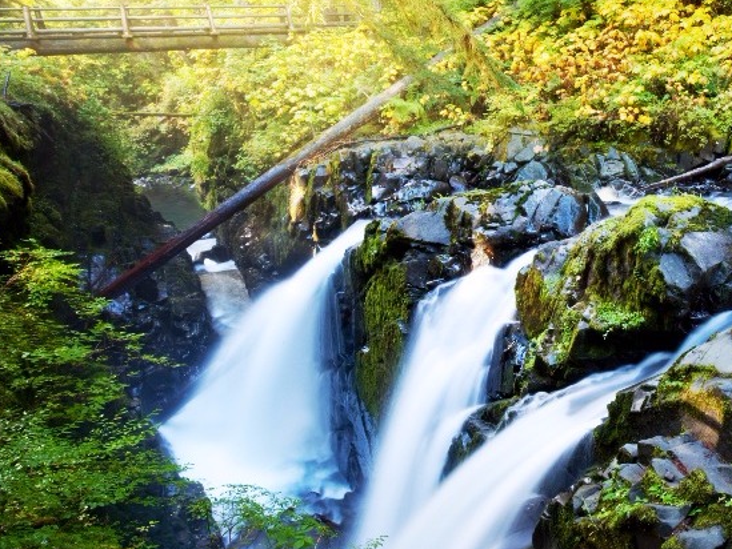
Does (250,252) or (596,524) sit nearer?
(596,524)

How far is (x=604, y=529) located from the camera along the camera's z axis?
3.61 meters

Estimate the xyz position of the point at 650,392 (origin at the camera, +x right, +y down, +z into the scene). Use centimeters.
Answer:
(219, 91, 438)

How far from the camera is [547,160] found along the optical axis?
32.5ft

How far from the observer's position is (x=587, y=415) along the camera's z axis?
5220 millimetres

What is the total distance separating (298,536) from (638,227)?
4.25 metres

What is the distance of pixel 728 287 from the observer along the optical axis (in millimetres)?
5414

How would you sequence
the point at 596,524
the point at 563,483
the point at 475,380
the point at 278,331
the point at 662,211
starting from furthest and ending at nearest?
the point at 278,331 > the point at 475,380 > the point at 662,211 > the point at 563,483 > the point at 596,524

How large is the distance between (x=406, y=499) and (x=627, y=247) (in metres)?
3.82

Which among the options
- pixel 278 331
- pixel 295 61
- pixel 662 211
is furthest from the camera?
pixel 295 61

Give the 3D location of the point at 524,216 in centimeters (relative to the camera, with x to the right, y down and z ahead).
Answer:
(219, -80, 790)

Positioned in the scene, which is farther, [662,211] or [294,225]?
[294,225]

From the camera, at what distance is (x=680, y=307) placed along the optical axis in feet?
17.7

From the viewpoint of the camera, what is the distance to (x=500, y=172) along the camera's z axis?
10113 millimetres

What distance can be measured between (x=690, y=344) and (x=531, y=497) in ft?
6.90

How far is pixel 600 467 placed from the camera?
4389 millimetres

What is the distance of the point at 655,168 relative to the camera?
359 inches

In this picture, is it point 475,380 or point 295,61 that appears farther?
point 295,61

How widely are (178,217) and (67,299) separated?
972 centimetres

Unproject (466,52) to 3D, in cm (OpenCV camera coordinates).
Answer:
(112, -248, 639)

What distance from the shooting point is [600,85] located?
10.0 meters

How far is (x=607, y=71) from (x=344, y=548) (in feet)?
29.2

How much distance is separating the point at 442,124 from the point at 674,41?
4541 millimetres
